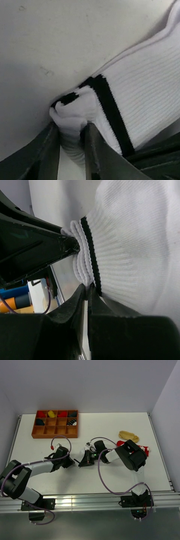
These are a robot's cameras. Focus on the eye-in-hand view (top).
Which is the more faraway one, the white sock at (168,83) or pixel (104,176)? Answer in a sentence.
Answer:
Of the white sock at (168,83) and pixel (104,176), the one with the larger depth is the white sock at (168,83).
Which is the more faraway one, pixel (178,59) or pixel (18,53)? Answer in a sentence.
Answer:
Of pixel (178,59) and pixel (18,53), the one with the larger depth is pixel (178,59).
Which is the more faraway one, pixel (140,85) or pixel (108,162)? Answer in a sentence.
Answer:
Of pixel (140,85) and pixel (108,162), the one with the larger depth is pixel (140,85).
Which is the more faraway one, pixel (109,125) or pixel (43,82)? Answer in a sentence.
Answer:
Of pixel (109,125) and pixel (43,82), the one with the larger depth is pixel (109,125).
